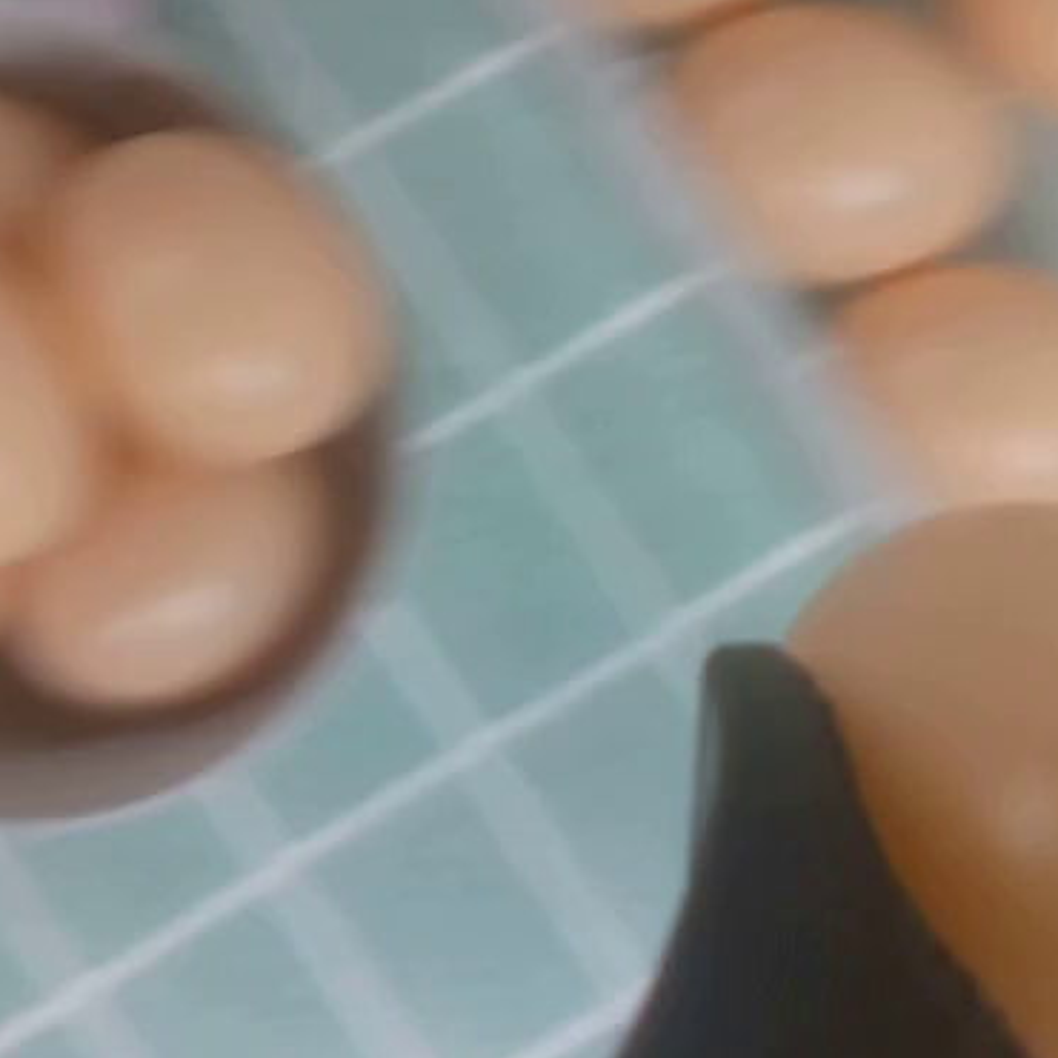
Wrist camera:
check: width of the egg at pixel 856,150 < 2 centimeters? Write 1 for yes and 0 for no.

0

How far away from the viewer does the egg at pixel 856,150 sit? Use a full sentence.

The distance from the camera to the egg at pixel 856,150 is 25.0 centimeters.

